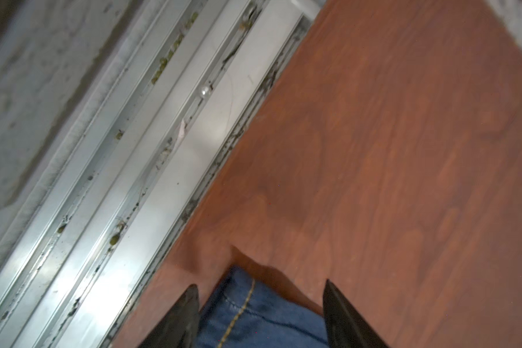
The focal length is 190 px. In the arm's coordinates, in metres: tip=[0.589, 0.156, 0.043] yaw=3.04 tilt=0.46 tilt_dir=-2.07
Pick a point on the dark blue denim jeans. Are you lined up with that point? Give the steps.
Dark blue denim jeans: pixel (260, 319)
Going straight down, the gripper lands at: (253, 270)
Error right in the image ~ 0.004 m
Error up in the image ~ -0.028 m
Image right, in the arm's axes = (cos(yaw), sin(yaw)) = (cos(3.04), sin(3.04)) = (-0.995, 0.101)
Image up, in the arm's axes = (-sin(yaw), cos(yaw)) = (-0.101, -0.995)
Move = error right * image right + error up * image up = 0.004 * (-0.995, 0.101) + (-0.028) * (-0.101, -0.995) = (-0.001, 0.028) m
Target = tip + move = (0.589, 0.156) + (-0.001, 0.028) = (0.588, 0.184) m
Length of the move = sqrt((-0.001)**2 + 0.028**2) = 0.028 m
Lined up (within 0.02 m)? 0.028 >= 0.02, so no
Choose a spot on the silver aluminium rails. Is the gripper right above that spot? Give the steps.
Silver aluminium rails: pixel (157, 168)
Going straight down, the gripper lands at: (253, 270)
Error right in the image ~ -0.056 m
Error up in the image ~ 0.056 m
Image right, in the arm's axes = (cos(yaw), sin(yaw)) = (cos(3.04), sin(3.04)) = (-0.995, 0.101)
Image up, in the arm's axes = (-sin(yaw), cos(yaw)) = (-0.101, -0.995)
Move = error right * image right + error up * image up = -0.056 * (-0.995, 0.101) + 0.056 * (-0.101, -0.995) = (0.050, -0.061) m
Target = tip + move = (0.589, 0.156) + (0.050, -0.061) = (0.639, 0.095) m
Length of the move = sqrt(0.050**2 + (-0.061)**2) = 0.079 m
Lined up (within 0.02 m)? 0.079 >= 0.02, so no
